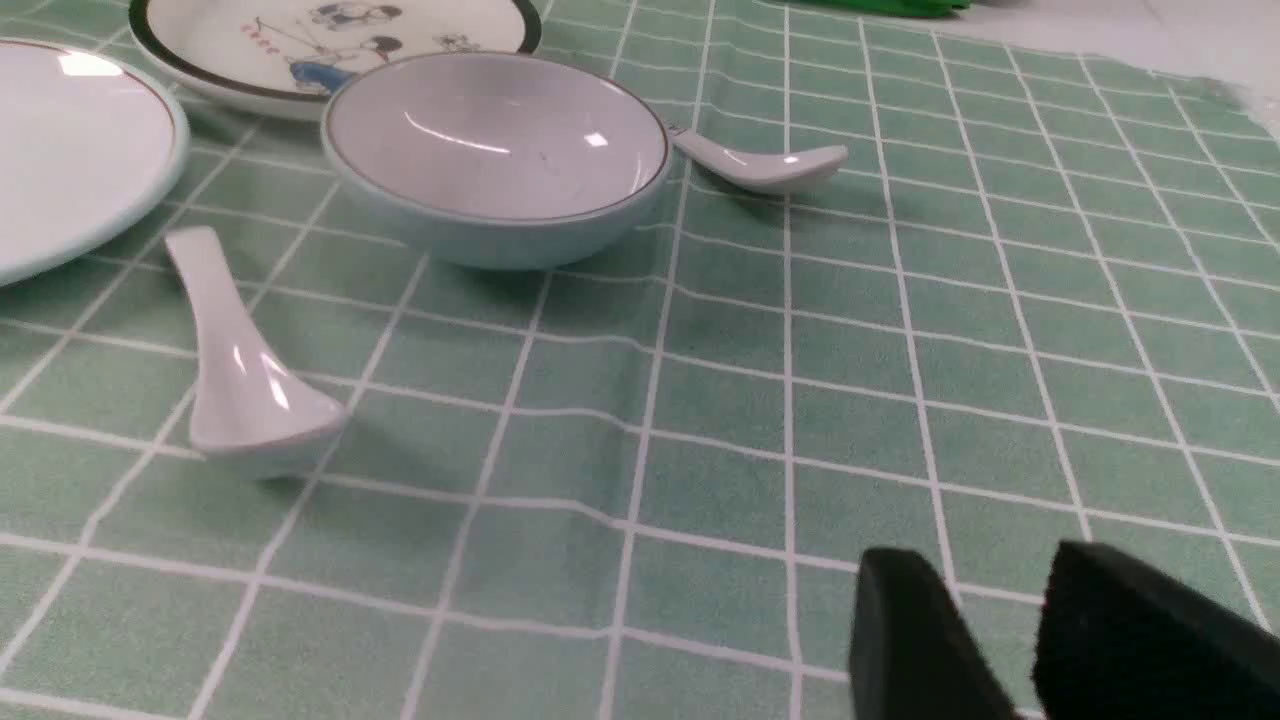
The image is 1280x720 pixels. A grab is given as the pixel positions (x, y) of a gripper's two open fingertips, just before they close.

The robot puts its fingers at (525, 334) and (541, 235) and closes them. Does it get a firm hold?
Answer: Yes

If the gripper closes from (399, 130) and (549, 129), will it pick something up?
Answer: No

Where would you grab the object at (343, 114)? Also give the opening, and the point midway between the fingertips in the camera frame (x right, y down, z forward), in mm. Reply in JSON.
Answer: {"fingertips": [[538, 186], [686, 169]], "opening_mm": 68, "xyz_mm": [-18, -85, 386]}

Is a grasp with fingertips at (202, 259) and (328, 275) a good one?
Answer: No

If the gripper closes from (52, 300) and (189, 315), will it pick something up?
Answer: No

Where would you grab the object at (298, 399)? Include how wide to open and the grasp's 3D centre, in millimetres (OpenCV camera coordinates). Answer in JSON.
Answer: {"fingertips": [[154, 382], [298, 337]], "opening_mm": 45, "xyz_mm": [-139, -6, 296]}

